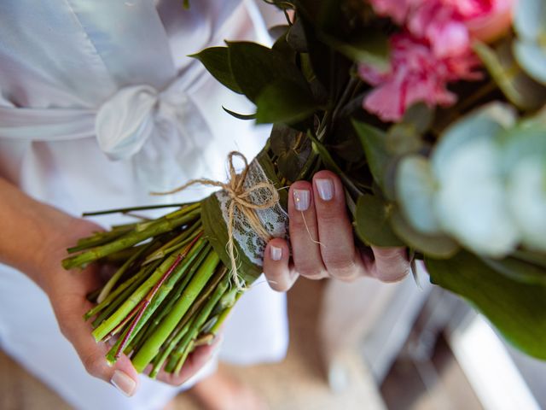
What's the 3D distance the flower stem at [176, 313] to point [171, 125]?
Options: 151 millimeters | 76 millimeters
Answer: 151 millimeters
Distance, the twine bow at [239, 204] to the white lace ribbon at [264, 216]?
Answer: 17 millimeters
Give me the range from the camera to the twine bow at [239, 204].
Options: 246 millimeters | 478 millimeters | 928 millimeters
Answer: 478 millimeters
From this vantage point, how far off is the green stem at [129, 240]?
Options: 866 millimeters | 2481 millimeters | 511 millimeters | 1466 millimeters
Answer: 511 millimeters
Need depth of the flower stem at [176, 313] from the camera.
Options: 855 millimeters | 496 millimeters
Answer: 496 millimeters
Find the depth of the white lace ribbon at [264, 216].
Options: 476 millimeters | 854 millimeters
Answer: 476 millimeters
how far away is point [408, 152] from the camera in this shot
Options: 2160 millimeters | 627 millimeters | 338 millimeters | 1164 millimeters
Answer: 338 millimeters
